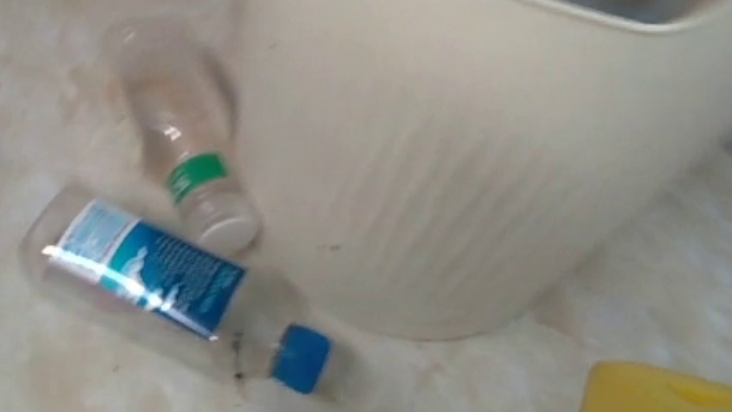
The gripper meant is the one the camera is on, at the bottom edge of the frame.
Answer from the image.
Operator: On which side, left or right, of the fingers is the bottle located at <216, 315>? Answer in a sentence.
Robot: For alignment with the bottle located at <216, 315>, the direction of travel is left.
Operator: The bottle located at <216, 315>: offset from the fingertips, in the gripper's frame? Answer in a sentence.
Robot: The fingertips will meet the bottle located at <216, 315> after a gripper-frame move of 2.4 centimetres to the left, 14.0 centimetres down and 18.3 centimetres forward.
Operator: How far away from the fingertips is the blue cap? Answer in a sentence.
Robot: The blue cap lies roughly 24.5 centimetres from the fingertips.
